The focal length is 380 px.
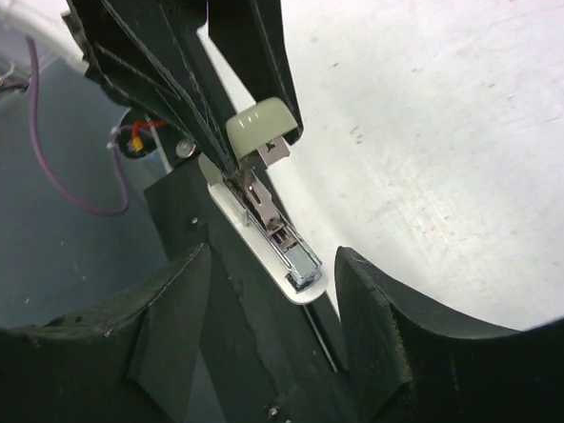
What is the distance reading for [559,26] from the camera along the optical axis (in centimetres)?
39.4

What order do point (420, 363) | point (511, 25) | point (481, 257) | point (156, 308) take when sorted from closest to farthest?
point (420, 363) → point (156, 308) → point (481, 257) → point (511, 25)

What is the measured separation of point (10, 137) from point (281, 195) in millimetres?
541

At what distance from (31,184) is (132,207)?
221 millimetres

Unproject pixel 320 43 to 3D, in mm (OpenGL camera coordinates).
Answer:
(51, 222, -491)

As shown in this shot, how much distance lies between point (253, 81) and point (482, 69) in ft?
1.142

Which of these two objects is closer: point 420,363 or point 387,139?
point 420,363

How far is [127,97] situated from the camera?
0.569 ft

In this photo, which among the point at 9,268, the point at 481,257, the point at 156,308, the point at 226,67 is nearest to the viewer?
the point at 156,308

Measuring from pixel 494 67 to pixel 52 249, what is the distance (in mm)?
640

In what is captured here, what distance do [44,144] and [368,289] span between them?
2.280 feet

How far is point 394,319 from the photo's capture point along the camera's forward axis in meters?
0.078

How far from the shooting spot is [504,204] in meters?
0.372

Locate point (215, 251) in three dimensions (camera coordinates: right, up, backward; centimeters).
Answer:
(-8.3, -4.9, -47.1)

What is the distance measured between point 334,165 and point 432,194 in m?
0.113

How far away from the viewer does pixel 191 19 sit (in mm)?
182

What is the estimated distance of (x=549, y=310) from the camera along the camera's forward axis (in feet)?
1.112

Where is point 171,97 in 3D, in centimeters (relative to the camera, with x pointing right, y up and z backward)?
(-4.7, 4.9, -16.0)

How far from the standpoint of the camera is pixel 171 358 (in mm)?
94

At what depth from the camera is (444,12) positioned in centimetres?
44.2

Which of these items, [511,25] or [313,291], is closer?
[313,291]

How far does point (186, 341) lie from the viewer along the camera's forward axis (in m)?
0.109
